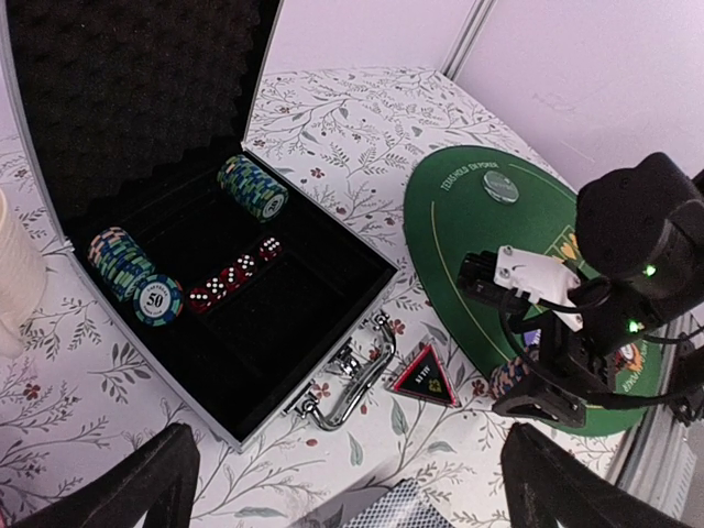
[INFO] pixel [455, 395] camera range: 0.306 metres
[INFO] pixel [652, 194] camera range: 0.137 metres
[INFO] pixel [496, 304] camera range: 0.248 metres
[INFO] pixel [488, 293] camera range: 0.244 metres
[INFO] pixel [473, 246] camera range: 0.426 metres
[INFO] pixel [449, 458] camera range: 0.269 metres
